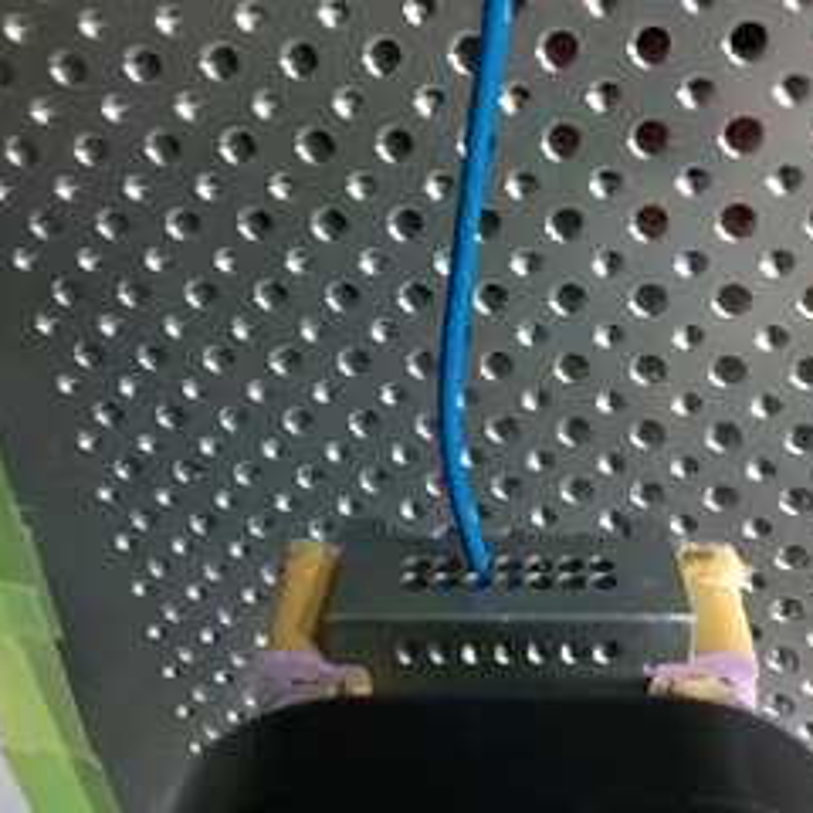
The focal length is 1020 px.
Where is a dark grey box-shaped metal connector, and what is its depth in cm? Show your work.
Pixel: (550, 624)
Endpoints: (330, 609), (689, 609)
Span in pixels = 689 - 330 = 359 px
True span: about 4.1 cm
Distance = focal length * true span / span in pixels = 1020 * 4.1 / 359 = 11.6 cm
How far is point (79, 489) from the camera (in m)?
0.330
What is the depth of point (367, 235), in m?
0.260
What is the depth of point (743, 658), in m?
0.118
